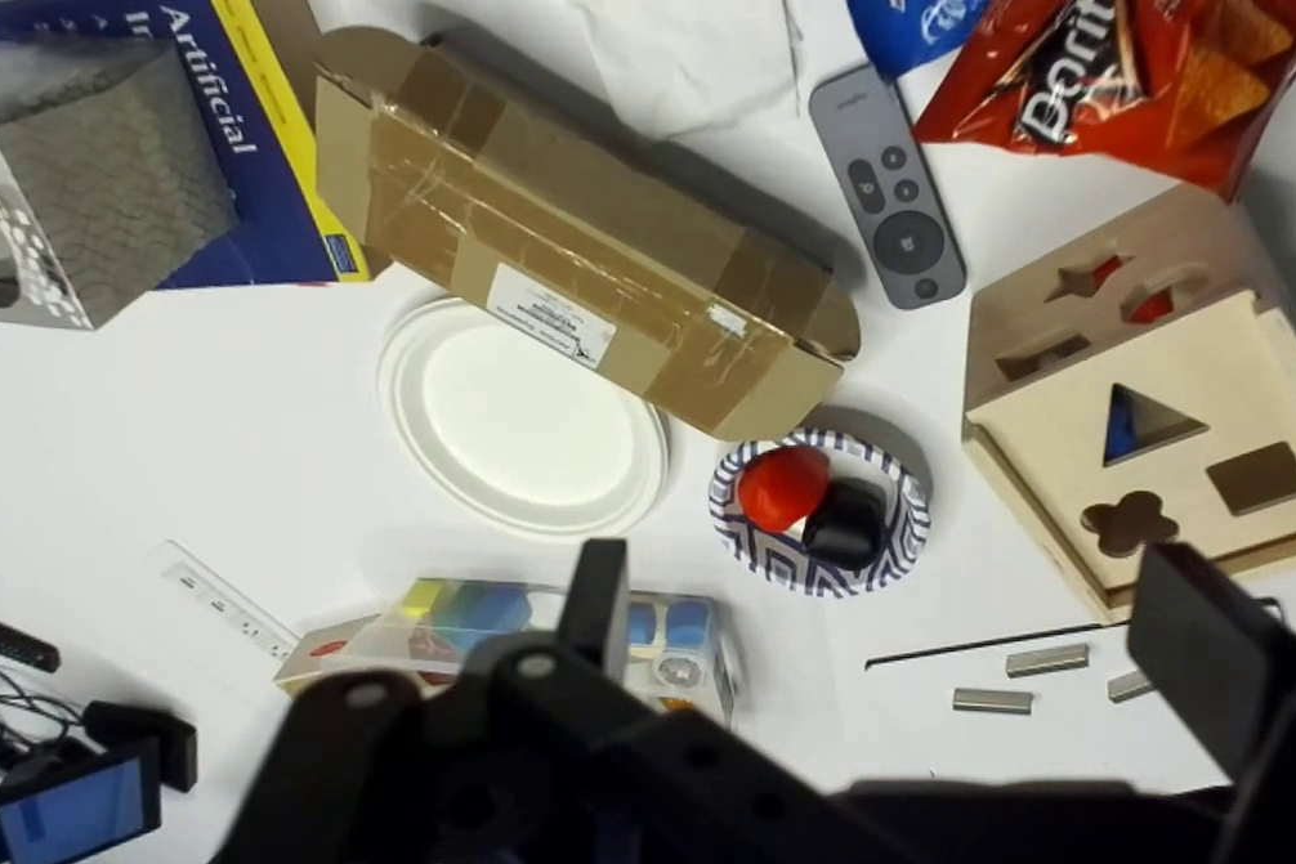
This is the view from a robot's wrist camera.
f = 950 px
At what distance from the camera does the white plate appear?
I'd estimate 0.69 meters.
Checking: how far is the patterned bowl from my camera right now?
Roughly 0.68 meters from the viewpoint.
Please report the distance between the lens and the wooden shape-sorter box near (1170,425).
It's roughly 0.44 meters from the lens.
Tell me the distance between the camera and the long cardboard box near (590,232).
Close to 0.49 meters.
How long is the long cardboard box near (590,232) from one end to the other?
About 0.30 meters, I think.
